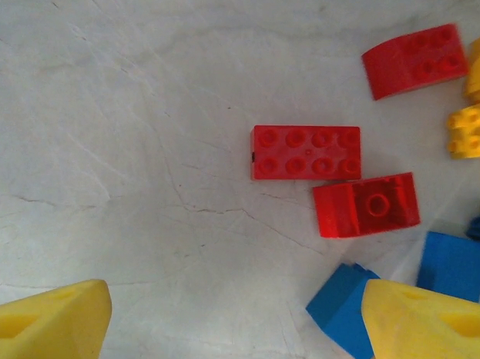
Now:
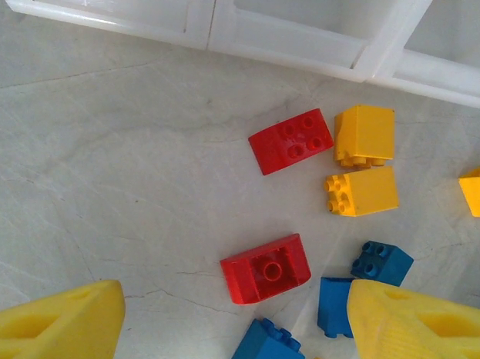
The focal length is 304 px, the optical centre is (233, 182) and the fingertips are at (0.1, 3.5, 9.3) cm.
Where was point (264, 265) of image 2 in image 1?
[368, 196]
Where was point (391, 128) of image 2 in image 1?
out of view
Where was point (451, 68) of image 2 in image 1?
out of view
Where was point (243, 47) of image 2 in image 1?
out of view
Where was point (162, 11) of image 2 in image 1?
out of view
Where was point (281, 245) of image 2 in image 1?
[391, 176]
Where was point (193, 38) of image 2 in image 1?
out of view
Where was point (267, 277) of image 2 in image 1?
[370, 210]
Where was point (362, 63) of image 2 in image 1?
out of view
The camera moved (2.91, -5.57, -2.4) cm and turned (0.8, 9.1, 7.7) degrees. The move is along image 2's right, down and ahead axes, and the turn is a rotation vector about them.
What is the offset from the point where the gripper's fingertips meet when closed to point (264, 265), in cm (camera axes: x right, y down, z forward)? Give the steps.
Match in image 1: (368, 196)
Lens distortion: small
Without the rotation = (368, 196) rotated by (-0.8, -9.1, -7.7) degrees = (315, 185)
Disparity in y = 185 - 265 = -80 px
Pixels from centre = 185 - 182 = 3 px
Depth = (focal length * move down - pixels from centre * move ahead) / disparity = (304 * (-5.57) - 3 * (-2.4)) / (-80) = (-1693.28 - (-7.2)) / (-80) = -1686.08 / (-80) = 21.1 cm
Right of the camera = (x - centre x) * depth / focal length = (264 - 233) * 21.1 / 304 = 2.2 cm
Down from the camera = (y - centre y) * depth / focal length = (265 - 182) * 21.1 / 304 = 5.8 cm
Offset = (right, down, depth) - fingertips = (2.2, 5.8, 21.1) - (0.1, 3.5, 9.3) = (2.1, 2.3, 11.8) cm
Between the fingers? no
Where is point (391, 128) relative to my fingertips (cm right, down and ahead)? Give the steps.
Match in image 1: out of view, so can't triangulate
Depth by eye ~ 22.5 cm
Right of the camera = (x - centre x) * depth / focal length = (391 - 233) * 22.5 / 304 = 11.7 cm
Down from the camera = (y - centre y) * depth / focal length = (128 - 182) * 22.5 / 304 = -4.0 cm
Offset = (right, down, depth) - fingertips = (11.7, -4.0, 22.5) - (0.1, 3.5, 9.3) = (11.6, -7.5, 13.2) cm
Between the fingers? no
